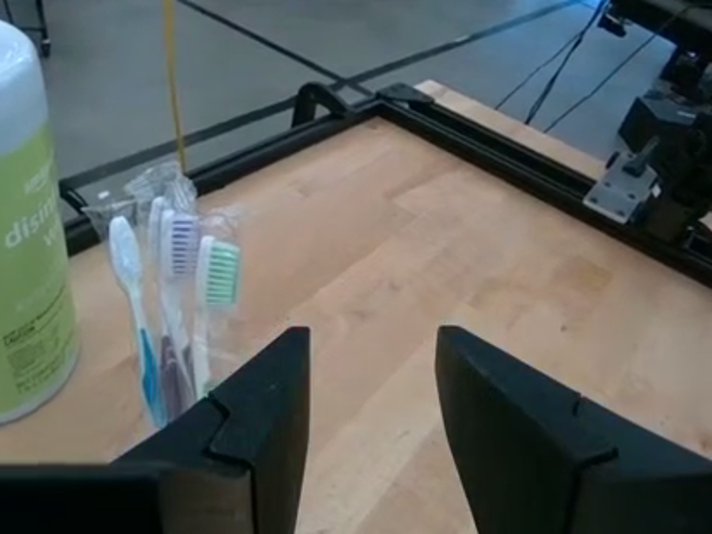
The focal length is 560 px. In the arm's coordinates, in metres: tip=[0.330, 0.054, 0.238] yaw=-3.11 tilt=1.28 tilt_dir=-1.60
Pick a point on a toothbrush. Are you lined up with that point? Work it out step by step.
Toothbrush: pixel (220, 253)
Where the gripper would land if lowered vertically: below the image
Error right in the image ≈ -0.037 m
Error up in the image ≈ 0.094 m
Image right, in the arm's axes = (cos(yaw), sin(yaw)) = (cos(-3.11), sin(-3.11)) = (-1.000, -0.032)
Image up, in the arm's axes = (-sin(yaw), cos(yaw)) = (0.032, -1.000)
Move = error right * image right + error up * image up = -0.037 * (-1.000, -0.032) + 0.094 * (0.032, -1.000) = (0.040, -0.093) m
New position = tip + move = (0.330, 0.054) + (0.040, -0.093) = (0.370, -0.039) m
Distance to move = sqrt(0.040^2 + (-0.093)^2) = 0.101 m
Lined up (within 0.02 m)? 0.101 >= 0.02, so no
